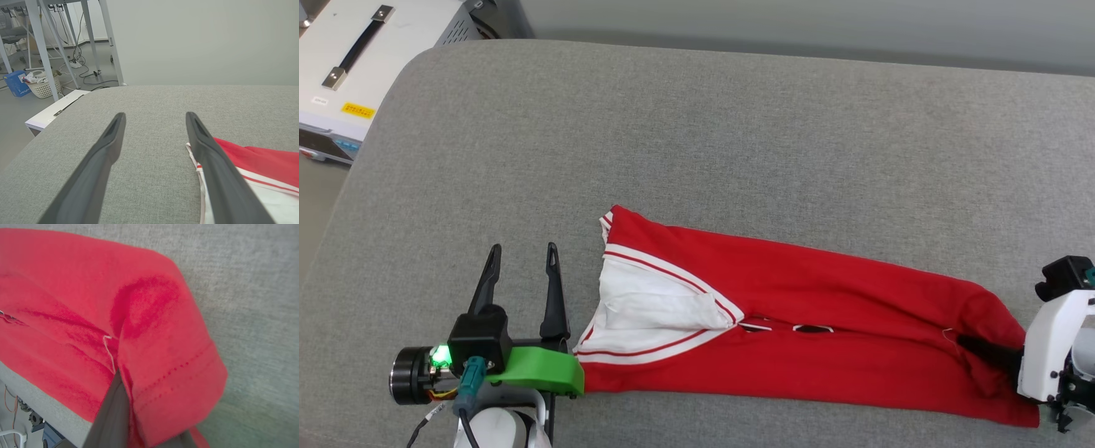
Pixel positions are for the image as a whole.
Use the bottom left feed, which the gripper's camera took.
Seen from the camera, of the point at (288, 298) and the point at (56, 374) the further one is the point at (56, 374).
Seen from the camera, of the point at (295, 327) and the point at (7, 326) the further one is the point at (7, 326).
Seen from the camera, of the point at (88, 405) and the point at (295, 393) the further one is the point at (88, 405).
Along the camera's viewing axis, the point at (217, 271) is 7.9 centimetres out.
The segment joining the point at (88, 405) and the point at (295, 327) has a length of 14.2 centimetres.
